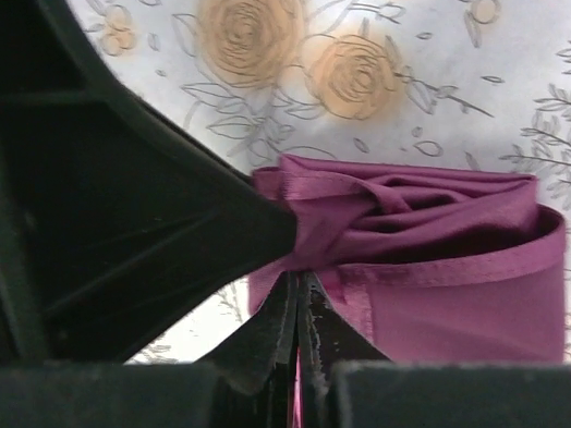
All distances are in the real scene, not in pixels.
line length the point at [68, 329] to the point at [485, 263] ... 10 cm
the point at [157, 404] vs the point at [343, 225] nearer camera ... the point at [157, 404]
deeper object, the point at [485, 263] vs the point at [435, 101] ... the point at [435, 101]
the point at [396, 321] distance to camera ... 14 cm
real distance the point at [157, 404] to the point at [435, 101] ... 14 cm
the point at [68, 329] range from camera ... 11 cm
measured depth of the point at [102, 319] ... 11 cm
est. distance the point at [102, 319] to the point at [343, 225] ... 7 cm
